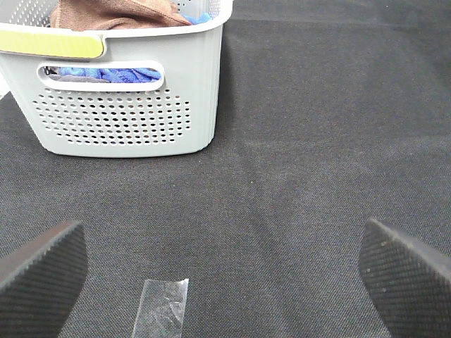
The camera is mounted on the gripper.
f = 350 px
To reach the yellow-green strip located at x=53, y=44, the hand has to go left.
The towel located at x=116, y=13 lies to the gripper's left.
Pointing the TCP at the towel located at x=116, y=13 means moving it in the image up.
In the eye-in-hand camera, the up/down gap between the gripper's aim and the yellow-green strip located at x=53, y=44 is 5.5 cm up.
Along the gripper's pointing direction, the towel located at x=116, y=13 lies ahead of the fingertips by 40.2 cm.
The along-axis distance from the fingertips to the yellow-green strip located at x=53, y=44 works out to 19.4 cm.
